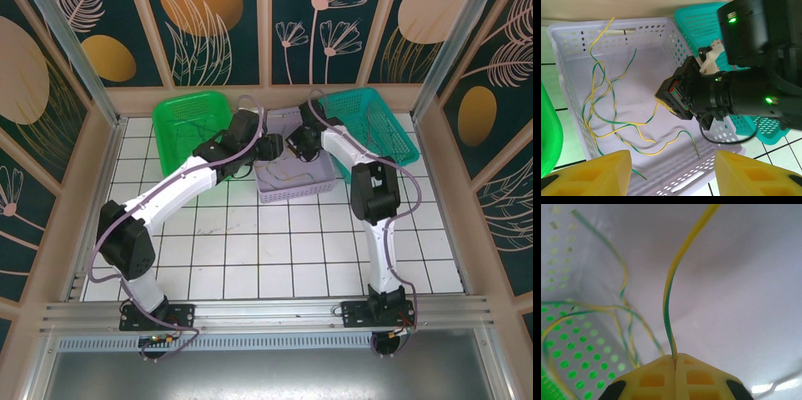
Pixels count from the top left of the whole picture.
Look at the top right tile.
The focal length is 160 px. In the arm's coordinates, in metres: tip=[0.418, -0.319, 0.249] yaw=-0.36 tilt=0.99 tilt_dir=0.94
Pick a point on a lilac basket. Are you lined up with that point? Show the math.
Lilac basket: pixel (646, 30)
Where the gripper would land if lowered vertically: (622, 173)
Gap right in the picture ≈ 0.006 m
Gap up in the picture ≈ 0.297 m
Picture right, in the arm's axes = (cos(yaw), sin(yaw)) = (cos(-0.36), sin(-0.36)) = (0.936, -0.352)
Picture up, in the arm's axes = (-sin(yaw), cos(yaw)) = (0.352, 0.936)
Move = gap right × picture right + gap up × picture up = 0.006 × (0.936, -0.352) + 0.297 × (0.352, 0.936) = (0.110, 0.276) m
Target = tip + move = (0.418, -0.319) + (0.110, 0.276) = (0.528, -0.043) m
Distance to move = √(0.110² + 0.276²) = 0.297 m
Lined up (within 0.02 m)? 0.297 ≥ 0.02, so no
